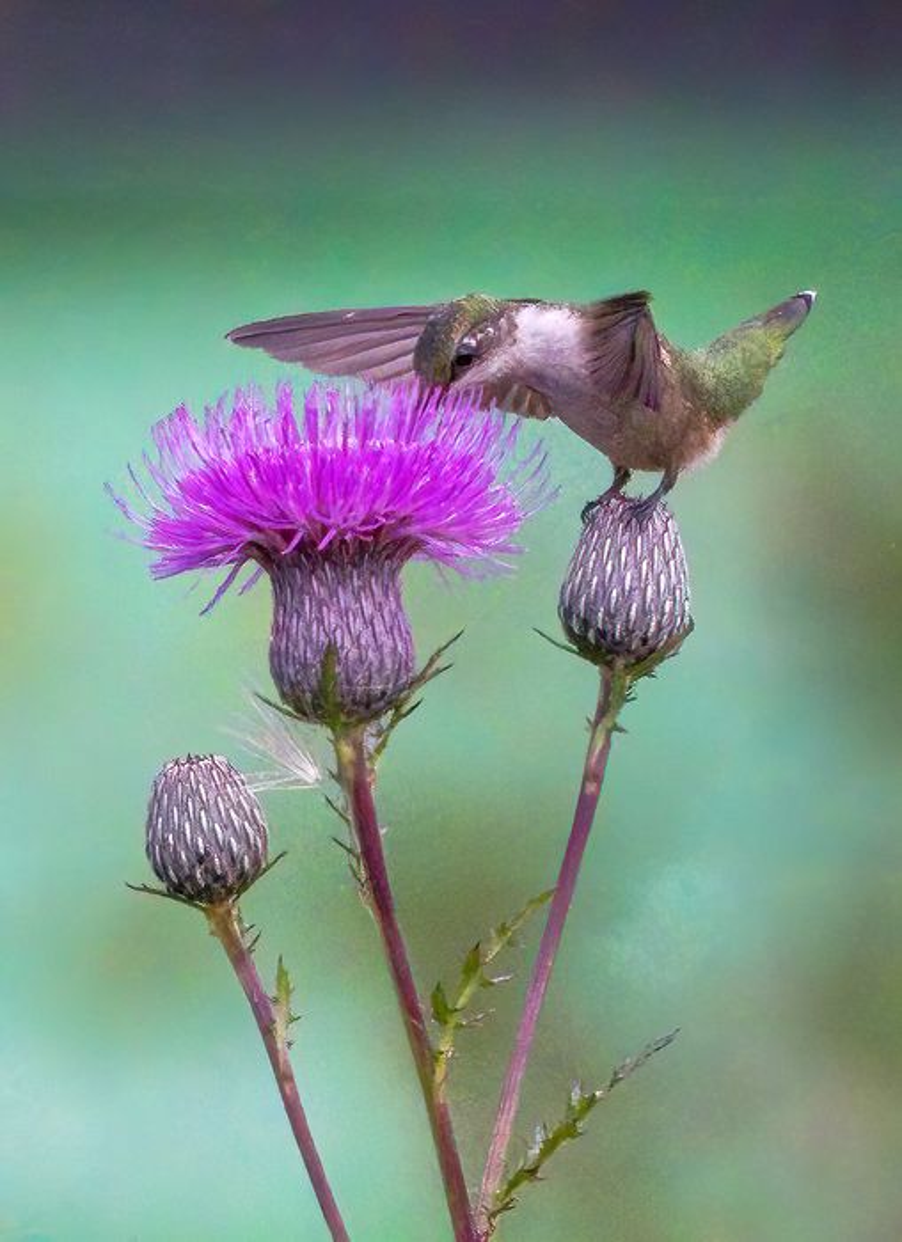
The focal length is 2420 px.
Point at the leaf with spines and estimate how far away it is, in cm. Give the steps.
Position in the image: (567, 1127)
Edge pixels: (489, 1221), (670, 1031)
Span in pixels = sqrt((670 - 489)^2 + (1221 - 1031)^2) = 262 px
Real span ≈ 3.4 cm
Depth = focal length * real span / span in pixels = 2420 * 3.4 / 262 = 31.4 cm
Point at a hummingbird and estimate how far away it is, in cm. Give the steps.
Position in the image: (558, 364)
Edge pixels: (233, 332), (760, 391)
Span in pixels = sqrt((760 - 233)^2 + (391 - 332)^2) = 530 px
Real span ≈ 8.3 cm
Depth = focal length * real span / span in pixels = 2420 * 8.3 / 530 = 37.9 cm
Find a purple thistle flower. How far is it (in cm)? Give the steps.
Position in the image: (338, 520)
Edge pixels: (142, 534), (547, 495)
Span in pixels = sqrt((547 - 142)^2 + (534 - 495)^2) = 407 px
Real span ≈ 5.7 cm
Depth = focal length * real span / span in pixels = 2420 * 5.7 / 407 = 33.9 cm
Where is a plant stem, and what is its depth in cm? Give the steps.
Position in the image: (553, 932)
Edge pixels: (483, 1235), (617, 666)
Span in pixels = sqrt((617 - 483)^2 + (1235 - 666)^2) = 585 px
Real span ≈ 8.0 cm
Depth = focal length * real span / span in pixels = 2420 * 8.0 / 585 = 33.1 cm
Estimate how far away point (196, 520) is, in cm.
34.1
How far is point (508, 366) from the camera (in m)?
0.38
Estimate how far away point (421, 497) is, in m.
0.34
